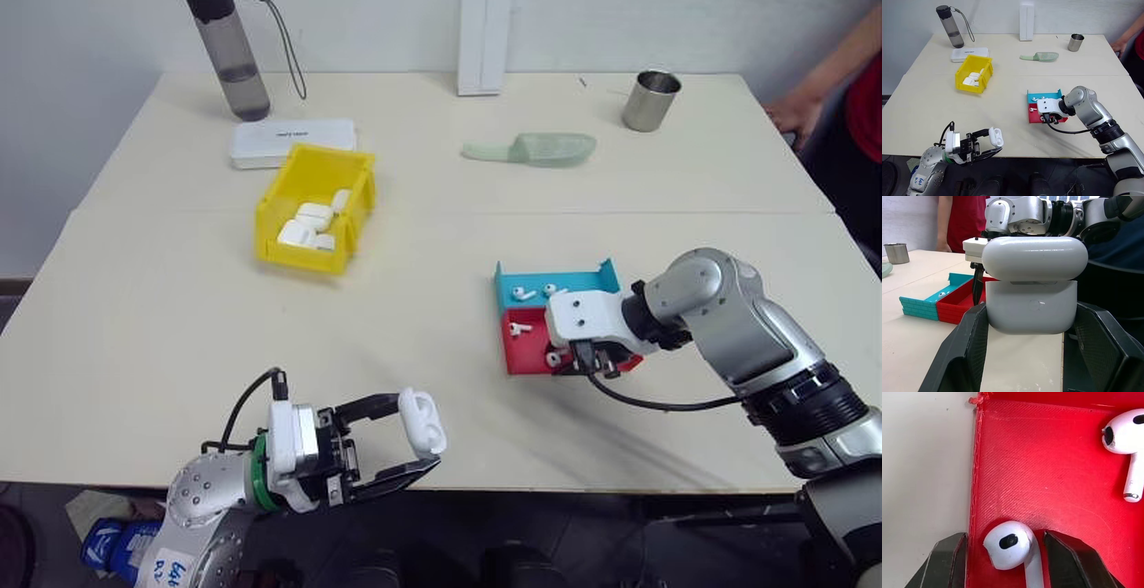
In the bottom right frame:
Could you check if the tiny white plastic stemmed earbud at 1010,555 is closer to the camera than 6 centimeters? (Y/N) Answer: N.
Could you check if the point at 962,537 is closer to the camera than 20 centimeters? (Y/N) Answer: Y.
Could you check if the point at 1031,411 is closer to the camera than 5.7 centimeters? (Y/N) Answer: N.
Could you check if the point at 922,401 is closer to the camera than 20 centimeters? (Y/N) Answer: Y.
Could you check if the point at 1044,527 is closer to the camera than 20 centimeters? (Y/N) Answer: Y.
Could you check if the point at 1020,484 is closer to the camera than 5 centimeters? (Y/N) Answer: N.
